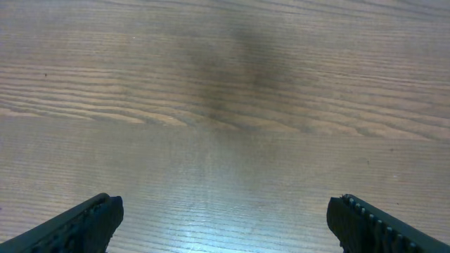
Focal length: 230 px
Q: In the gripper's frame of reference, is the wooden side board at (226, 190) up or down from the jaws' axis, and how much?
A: 14 cm down
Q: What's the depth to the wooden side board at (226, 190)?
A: 31 cm
